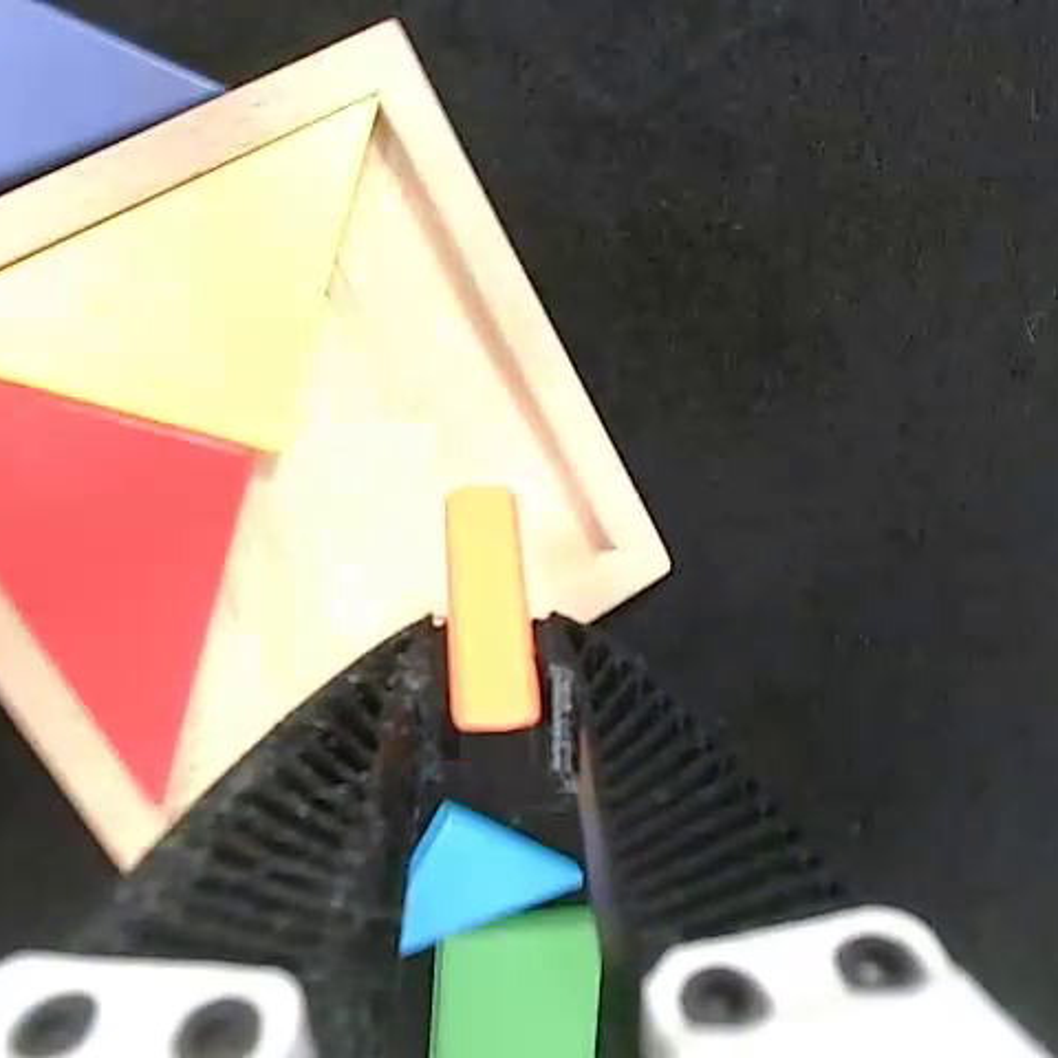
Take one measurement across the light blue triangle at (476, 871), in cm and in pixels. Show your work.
True span ≈ 2.8 cm
Endpoints: (451, 802), (494, 920)
Apparent span = √((494 - 451)² + (920 - 802)²) = 126 px
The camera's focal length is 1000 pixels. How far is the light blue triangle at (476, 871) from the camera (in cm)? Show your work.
Distance = focal length · true span / apparent span = 1000 · 2.8 / 126 = 22.2 cm
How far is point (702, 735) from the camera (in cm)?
10.6
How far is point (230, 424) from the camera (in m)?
0.19
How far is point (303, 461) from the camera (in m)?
0.20
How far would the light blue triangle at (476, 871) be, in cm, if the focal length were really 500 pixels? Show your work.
Distance = focal length · true span / apparent span = 500 · 2.8 / 126 = 11.1 cm
